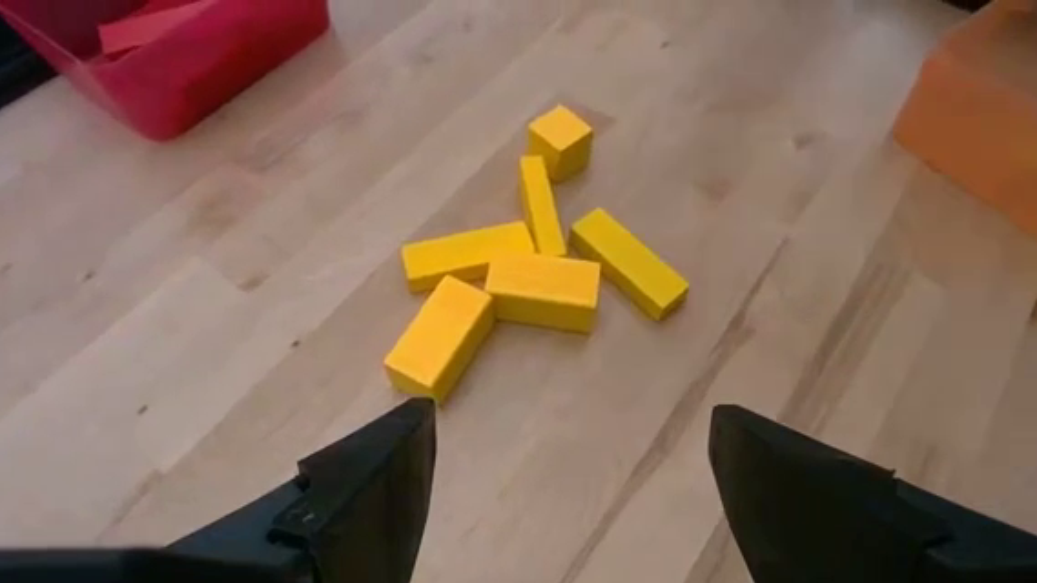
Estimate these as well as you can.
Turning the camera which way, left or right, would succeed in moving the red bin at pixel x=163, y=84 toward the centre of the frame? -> Left
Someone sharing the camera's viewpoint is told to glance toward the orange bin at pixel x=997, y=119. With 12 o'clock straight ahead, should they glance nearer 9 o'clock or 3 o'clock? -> 3 o'clock
